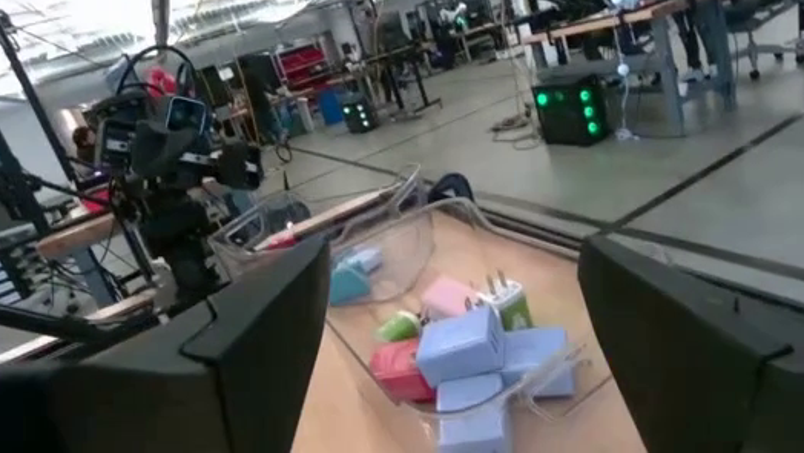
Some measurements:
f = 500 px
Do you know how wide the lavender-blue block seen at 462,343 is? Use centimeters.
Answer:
4.2 centimeters
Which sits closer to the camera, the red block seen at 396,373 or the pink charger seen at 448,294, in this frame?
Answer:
the red block
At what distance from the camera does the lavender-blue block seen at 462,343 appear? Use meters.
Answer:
0.342 meters
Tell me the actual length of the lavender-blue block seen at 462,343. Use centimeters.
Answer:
6.4 centimeters
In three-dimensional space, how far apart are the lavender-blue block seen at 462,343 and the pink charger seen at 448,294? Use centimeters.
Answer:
9.6 centimeters
